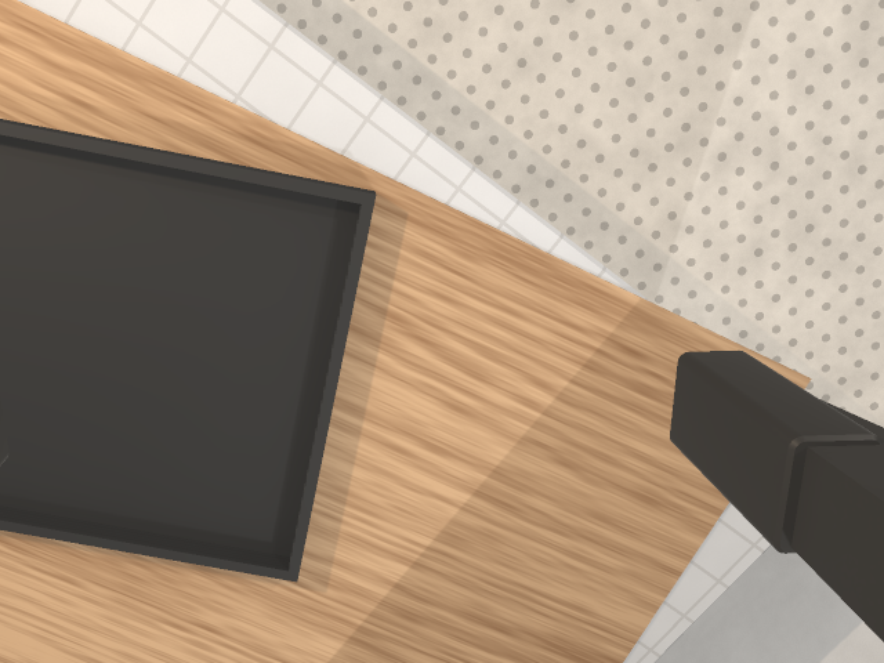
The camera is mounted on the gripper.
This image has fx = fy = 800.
The arm's lateral step to align the jaws with the tray at (83,316) is 11.4 centimetres left.
The separation between the fingertips and the surface at (108,274) measures 26.2 centimetres.
Measured along the approach axis, the fingertips are short of the tray at (83,316) by 23.9 centimetres.
